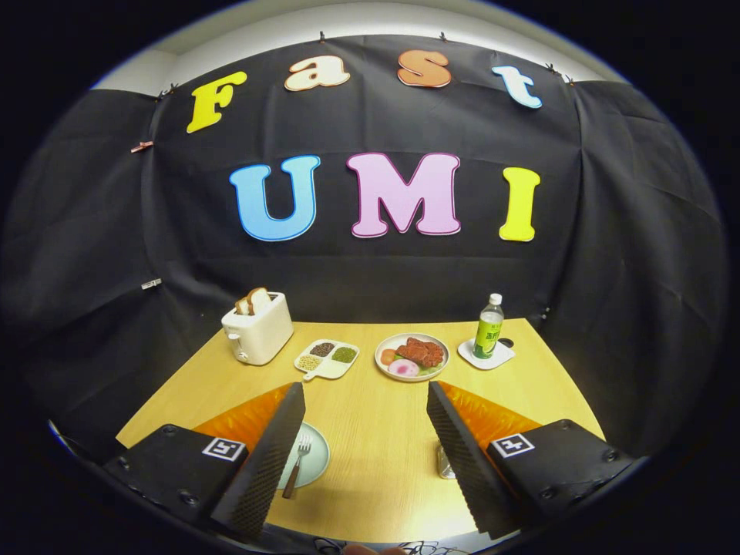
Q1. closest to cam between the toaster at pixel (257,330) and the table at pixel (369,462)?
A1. table

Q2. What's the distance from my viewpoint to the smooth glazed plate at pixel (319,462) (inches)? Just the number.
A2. 13.3

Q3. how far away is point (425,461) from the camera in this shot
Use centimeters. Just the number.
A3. 33.5

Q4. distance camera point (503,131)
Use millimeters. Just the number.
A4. 661

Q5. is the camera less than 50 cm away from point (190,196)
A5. No.

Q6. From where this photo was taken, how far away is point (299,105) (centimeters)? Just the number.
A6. 64.2

